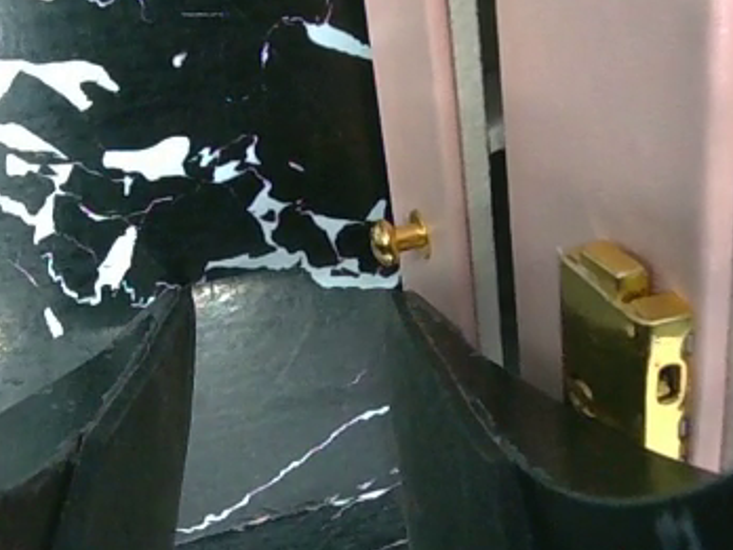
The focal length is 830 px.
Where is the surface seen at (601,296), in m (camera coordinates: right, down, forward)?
(0.025, 0.002, 0.093)

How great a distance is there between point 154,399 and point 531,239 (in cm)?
5.4

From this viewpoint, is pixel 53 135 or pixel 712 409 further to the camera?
pixel 53 135

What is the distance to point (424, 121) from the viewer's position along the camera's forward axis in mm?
120

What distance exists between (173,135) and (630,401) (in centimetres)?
8.3

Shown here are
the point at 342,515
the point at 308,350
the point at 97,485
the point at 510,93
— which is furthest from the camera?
the point at 342,515

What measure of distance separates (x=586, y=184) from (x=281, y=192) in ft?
0.211

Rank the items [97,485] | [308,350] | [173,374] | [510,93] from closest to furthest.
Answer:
1. [97,485]
2. [510,93]
3. [173,374]
4. [308,350]

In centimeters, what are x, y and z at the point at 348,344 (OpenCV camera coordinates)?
(-0.4, 1.4, 16.7)

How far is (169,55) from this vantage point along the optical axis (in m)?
0.129

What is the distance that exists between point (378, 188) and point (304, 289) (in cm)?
2.4

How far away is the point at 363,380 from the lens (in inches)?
6.77

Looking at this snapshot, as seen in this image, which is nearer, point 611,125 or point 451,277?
point 611,125

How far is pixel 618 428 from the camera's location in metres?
0.099

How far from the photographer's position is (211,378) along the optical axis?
161 millimetres

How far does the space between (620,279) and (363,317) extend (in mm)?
80

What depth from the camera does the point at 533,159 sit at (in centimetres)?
10.5

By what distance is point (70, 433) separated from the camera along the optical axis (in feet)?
0.272

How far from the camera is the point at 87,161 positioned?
133 millimetres

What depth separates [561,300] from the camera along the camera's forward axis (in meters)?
0.102

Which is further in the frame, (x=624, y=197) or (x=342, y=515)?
(x=342, y=515)

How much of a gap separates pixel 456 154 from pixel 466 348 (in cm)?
2.7

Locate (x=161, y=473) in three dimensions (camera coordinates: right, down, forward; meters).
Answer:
(-0.028, 0.027, 0.114)
